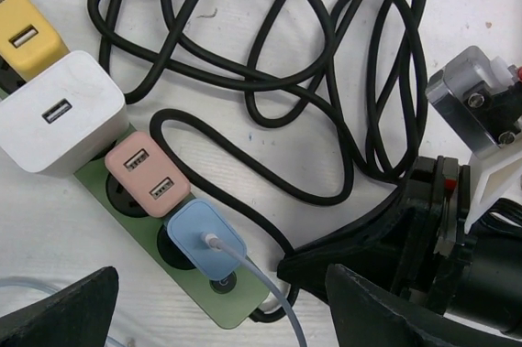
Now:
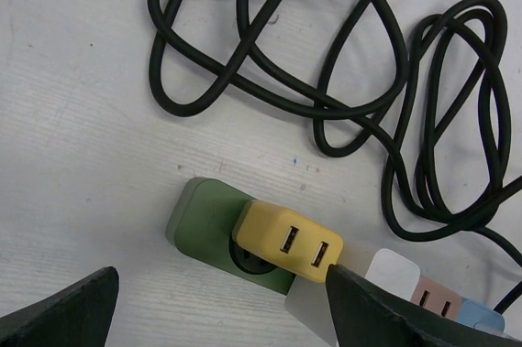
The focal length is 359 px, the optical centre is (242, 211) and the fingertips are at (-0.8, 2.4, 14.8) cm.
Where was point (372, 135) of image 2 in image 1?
[310, 102]
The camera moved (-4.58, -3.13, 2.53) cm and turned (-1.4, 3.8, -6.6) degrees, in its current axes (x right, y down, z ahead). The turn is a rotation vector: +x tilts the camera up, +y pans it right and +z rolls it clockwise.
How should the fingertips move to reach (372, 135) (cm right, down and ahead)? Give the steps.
In image 1: (310, 102)
Lens distortion: small
Corrected for the turn = (310, 102) rotated by (1.4, -3.8, 6.6) degrees = (299, 101)
Disparity in x = 299 − 372 = -73 px
Pixels from centre = 299 − 242 = 57 px
Depth = (focal length × move right − pixels from centre × move ahead) ÷ disparity = (359 × (-4.58) − 57 × 2.53) ÷ (-73) = (-1644.22 − 144.21) ÷ (-73) = -1788.43 ÷ (-73) = 24.5 cm
Right of the camera = (x − centre x) × depth ÷ focal length = (372 − 242) × 24.5 ÷ 359 = 8.9 cm
Down from the camera = (y − centre y) × depth ÷ focal length = (135 − 211) × 24.5 ÷ 359 = -5.2 cm
From the fingertips = (right, down, depth) − fingertips = (8.9, -5.2, 24.5) − (-0.8, 2.4, 14.8) = (9.7, -7.6, 9.7) cm
Between the fingers? no
